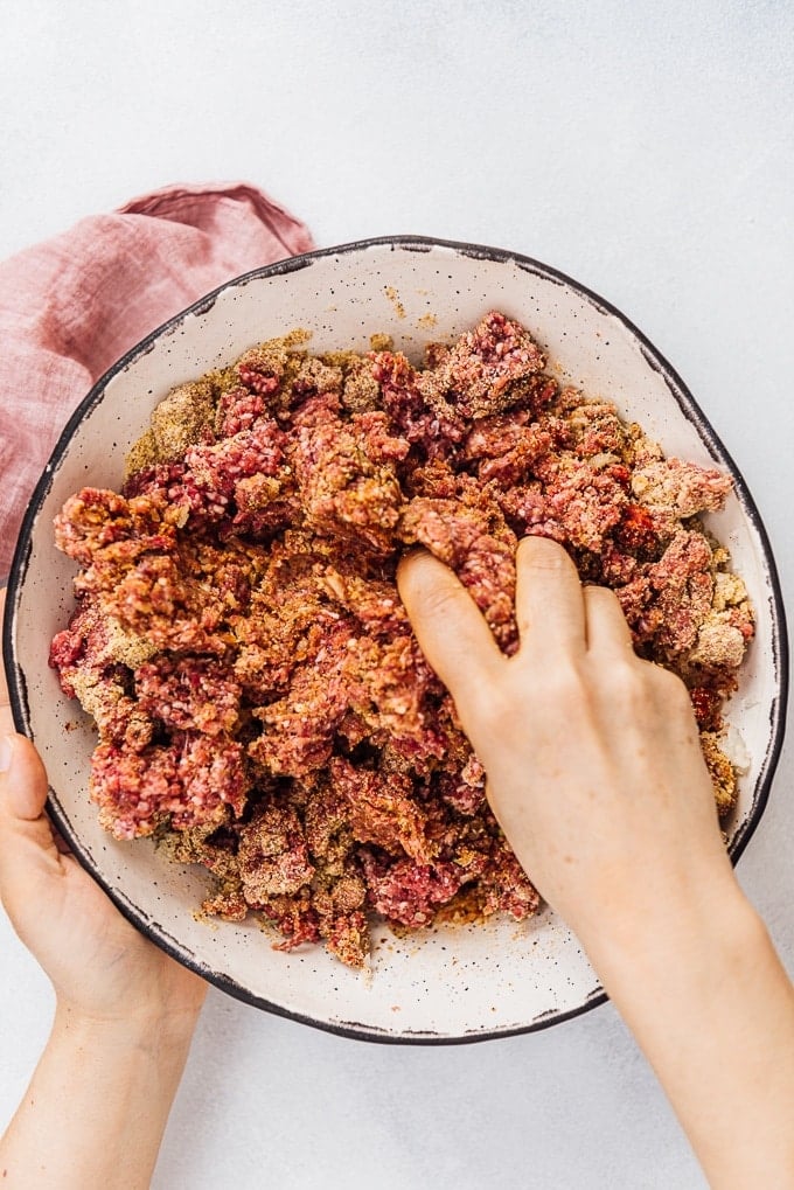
The true width of the raw minced meat at pixel (x=322, y=632) is 9.3 inches.
The depth of the raw minced meat at pixel (x=322, y=632) is 20.2 inches.
